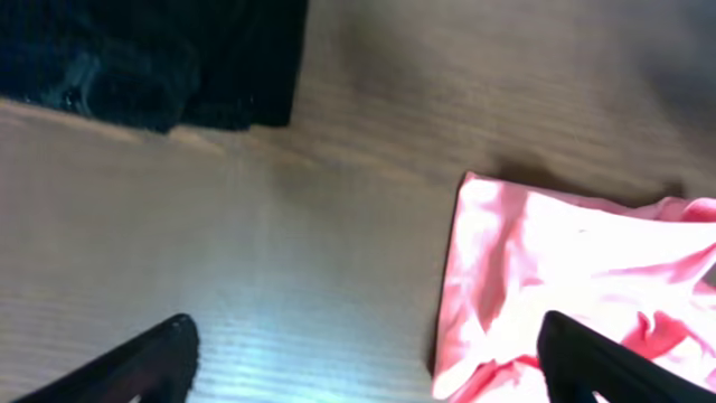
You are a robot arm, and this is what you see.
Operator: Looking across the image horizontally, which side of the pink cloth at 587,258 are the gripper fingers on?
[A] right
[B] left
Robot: B
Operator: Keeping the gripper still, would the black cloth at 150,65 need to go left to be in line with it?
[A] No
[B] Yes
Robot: A
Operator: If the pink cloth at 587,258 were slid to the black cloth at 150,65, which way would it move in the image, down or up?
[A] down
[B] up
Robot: B
